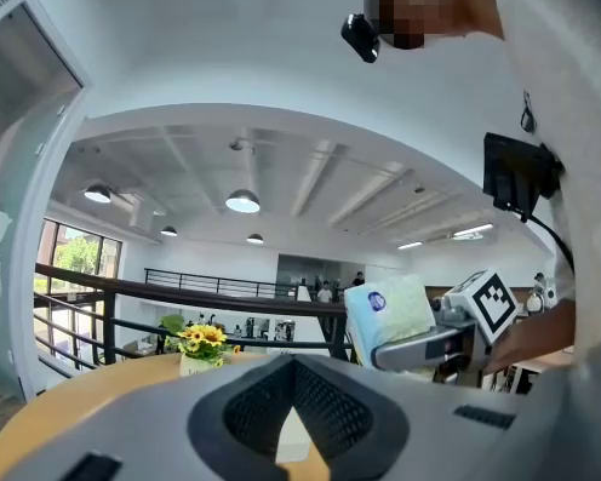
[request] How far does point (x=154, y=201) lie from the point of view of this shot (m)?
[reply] 3.38
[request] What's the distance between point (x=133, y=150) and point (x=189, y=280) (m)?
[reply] 4.01
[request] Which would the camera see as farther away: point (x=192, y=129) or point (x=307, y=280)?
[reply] point (x=307, y=280)
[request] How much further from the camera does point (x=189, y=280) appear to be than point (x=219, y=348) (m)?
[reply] 4.74
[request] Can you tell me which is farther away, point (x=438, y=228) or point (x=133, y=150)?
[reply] point (x=438, y=228)
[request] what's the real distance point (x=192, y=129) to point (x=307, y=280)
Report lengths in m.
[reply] 4.98
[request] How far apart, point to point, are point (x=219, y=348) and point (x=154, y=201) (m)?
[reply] 4.39
